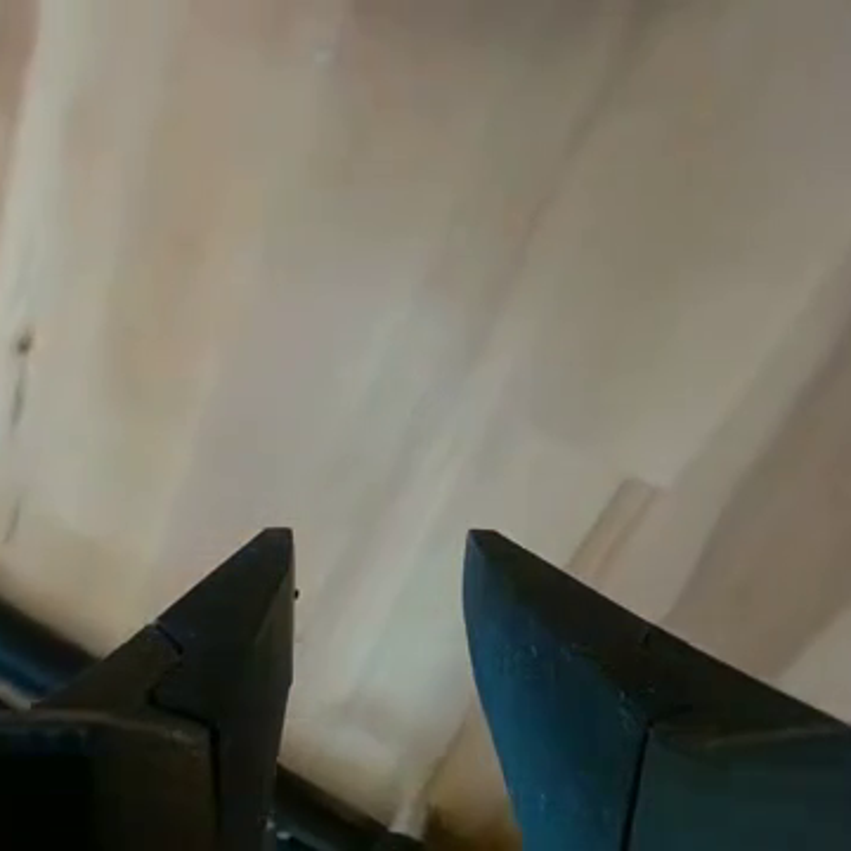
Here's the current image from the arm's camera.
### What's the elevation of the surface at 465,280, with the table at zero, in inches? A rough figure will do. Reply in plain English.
Measured up from the table, the surface at 465,280 is at 0 inches.

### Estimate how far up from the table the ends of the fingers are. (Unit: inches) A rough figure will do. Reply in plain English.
The fingertips are 5 inches off the table.

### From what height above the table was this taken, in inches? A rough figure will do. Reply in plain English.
The camera is 8 inches above the table.

